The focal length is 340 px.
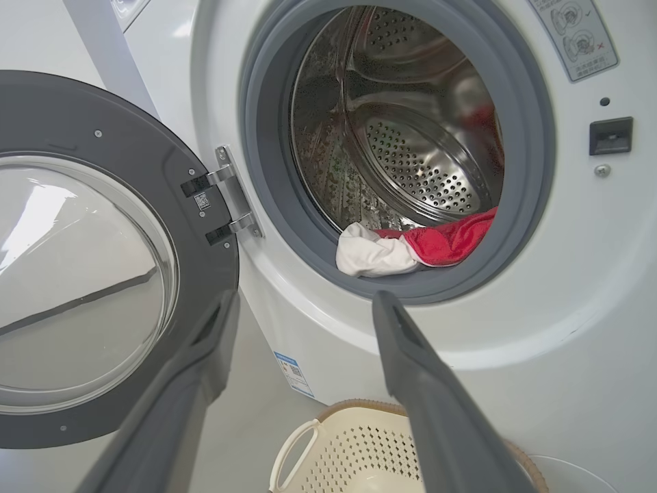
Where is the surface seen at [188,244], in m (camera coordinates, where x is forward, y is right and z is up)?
(0.420, -0.181, 0.002)

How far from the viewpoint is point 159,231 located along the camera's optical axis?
1.289 ft

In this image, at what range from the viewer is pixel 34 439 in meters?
0.36

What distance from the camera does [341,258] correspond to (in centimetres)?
43.4

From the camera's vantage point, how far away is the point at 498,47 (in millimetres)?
225

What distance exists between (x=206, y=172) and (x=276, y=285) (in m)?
0.19

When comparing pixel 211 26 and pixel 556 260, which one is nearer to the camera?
pixel 556 260

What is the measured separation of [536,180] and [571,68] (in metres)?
0.07

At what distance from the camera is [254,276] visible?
1.748 feet

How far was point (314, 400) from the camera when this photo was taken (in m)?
0.67

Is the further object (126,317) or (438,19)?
(126,317)

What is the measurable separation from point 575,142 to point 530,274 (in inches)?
4.35

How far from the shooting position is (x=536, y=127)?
0.770 feet

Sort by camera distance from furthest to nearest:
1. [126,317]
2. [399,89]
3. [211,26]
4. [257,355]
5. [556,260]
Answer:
[257,355], [399,89], [126,317], [211,26], [556,260]

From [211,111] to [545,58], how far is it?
34.5 centimetres

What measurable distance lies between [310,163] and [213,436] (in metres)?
0.56

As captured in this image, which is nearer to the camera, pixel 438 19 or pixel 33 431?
pixel 438 19

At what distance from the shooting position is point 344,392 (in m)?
0.54

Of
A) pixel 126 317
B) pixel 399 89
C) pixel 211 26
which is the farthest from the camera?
pixel 399 89

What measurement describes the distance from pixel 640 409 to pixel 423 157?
461 mm

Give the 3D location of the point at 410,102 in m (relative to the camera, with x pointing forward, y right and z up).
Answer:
(0.586, 0.138, 0.245)

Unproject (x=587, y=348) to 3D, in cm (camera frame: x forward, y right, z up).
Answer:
(27.5, 20.0, -7.9)

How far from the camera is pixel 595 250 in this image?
0.25m
